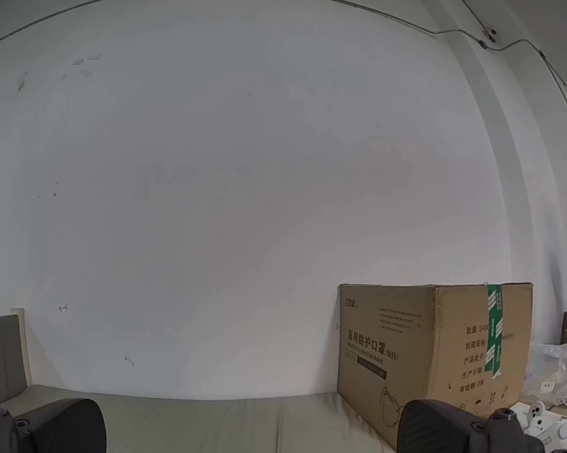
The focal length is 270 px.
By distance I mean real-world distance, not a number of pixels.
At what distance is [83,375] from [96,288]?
0.417 m

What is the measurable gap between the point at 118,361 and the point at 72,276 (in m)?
0.437

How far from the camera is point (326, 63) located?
139.6 cm

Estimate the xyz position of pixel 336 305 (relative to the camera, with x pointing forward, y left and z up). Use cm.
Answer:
(111.7, -23.7, -33.8)

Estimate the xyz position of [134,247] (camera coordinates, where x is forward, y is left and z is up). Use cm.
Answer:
(100.2, 62.2, -7.1)

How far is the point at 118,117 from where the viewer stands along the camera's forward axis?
1112mm

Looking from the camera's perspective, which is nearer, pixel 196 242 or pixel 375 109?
pixel 196 242

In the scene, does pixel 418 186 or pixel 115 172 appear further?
pixel 418 186

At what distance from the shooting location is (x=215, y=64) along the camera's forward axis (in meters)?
1.270

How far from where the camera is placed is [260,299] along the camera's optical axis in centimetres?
105.9

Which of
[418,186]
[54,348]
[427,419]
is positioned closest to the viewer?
[427,419]

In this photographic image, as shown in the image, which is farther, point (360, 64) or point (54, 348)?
point (360, 64)

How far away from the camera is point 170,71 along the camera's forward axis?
1218 millimetres

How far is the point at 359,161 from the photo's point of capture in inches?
50.34

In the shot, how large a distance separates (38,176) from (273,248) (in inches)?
49.67

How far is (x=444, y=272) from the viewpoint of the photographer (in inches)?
49.40

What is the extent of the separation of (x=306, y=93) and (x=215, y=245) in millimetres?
915

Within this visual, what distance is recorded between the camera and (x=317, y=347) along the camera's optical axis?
1062 mm

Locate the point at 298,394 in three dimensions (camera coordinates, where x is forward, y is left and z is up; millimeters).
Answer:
(1001, -79, -721)

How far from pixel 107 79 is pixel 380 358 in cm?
184.6

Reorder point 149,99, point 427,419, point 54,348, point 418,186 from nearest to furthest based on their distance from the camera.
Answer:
point 427,419 < point 54,348 < point 149,99 < point 418,186

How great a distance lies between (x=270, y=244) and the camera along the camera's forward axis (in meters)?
1.115

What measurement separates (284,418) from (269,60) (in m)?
1.705
